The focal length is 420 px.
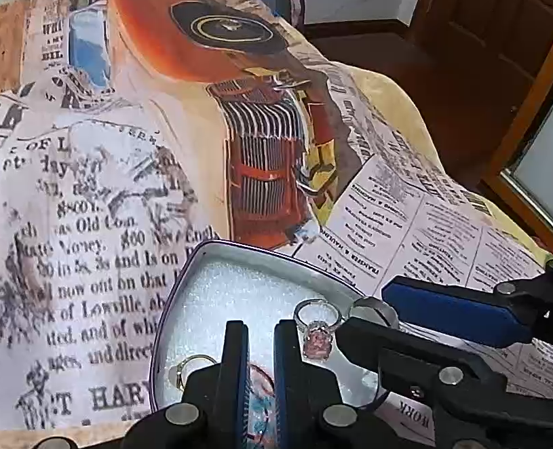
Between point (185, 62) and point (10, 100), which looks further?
point (185, 62)

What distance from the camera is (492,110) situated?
5.346 ft

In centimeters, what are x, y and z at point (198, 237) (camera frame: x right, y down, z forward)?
(-3.9, 0.6, 20.8)

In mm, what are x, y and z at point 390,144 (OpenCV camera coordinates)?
(94, -66, 333)

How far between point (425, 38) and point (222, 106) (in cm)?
196.0

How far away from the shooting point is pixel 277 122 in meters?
0.282

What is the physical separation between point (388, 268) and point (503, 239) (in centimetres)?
10.4

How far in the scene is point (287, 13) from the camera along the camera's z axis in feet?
4.006

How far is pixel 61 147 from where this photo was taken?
0.200 meters

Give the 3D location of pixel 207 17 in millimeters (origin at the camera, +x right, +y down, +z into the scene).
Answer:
(-91, -276, 504)

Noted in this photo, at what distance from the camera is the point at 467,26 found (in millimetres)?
1632

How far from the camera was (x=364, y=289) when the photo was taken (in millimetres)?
215

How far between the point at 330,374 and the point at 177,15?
1.708 feet

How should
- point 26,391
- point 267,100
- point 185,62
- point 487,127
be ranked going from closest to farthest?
point 26,391
point 267,100
point 185,62
point 487,127

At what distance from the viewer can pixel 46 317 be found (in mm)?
163

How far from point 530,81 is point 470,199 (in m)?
1.622

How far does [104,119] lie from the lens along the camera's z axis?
0.225m

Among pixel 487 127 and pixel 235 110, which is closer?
pixel 235 110

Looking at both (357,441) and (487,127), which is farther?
(487,127)

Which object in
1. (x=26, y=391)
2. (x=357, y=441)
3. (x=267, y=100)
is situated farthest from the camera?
(x=267, y=100)

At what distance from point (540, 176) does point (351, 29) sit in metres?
1.192

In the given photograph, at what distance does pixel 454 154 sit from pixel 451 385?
4.618 ft

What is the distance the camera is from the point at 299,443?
75 millimetres
